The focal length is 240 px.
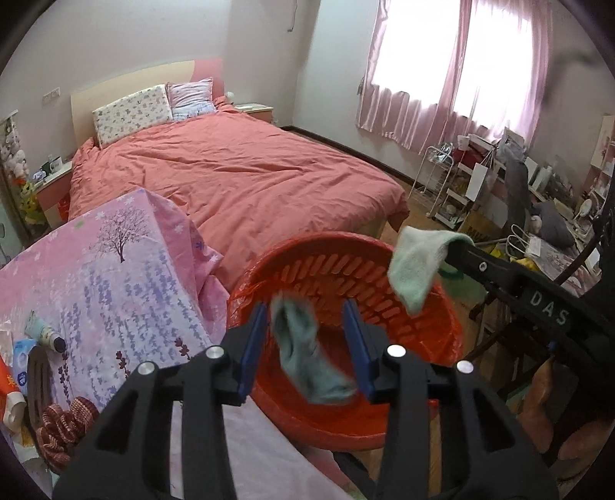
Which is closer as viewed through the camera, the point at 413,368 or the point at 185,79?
the point at 413,368

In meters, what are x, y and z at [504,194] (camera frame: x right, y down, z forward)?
(1.426, -0.411, 1.205)

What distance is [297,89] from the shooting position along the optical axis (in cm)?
253.8

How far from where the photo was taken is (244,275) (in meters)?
0.261

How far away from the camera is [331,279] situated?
0.378 metres

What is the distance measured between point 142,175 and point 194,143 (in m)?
0.449

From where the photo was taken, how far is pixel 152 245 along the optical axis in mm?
263

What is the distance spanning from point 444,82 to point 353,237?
6.771 feet

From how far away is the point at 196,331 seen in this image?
7.74 inches

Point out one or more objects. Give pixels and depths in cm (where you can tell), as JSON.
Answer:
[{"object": "pink floral cloth", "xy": [115, 277], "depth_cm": 21.6}, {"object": "round orange-red slatted plastic basket", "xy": [441, 303], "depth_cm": 26.7}, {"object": "squeeze tube", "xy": [44, 332]}, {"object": "grey-green terry sock", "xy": [307, 357]}]

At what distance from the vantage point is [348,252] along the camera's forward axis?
34.3 cm

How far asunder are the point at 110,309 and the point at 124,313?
0.075 feet

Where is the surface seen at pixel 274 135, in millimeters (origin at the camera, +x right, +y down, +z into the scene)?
(-195, -732, 1354)

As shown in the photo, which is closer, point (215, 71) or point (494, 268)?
point (494, 268)

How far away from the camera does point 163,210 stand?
1.342 ft

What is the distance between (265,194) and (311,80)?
8.021ft

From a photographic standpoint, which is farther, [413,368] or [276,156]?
[276,156]

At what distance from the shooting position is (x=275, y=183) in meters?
0.911
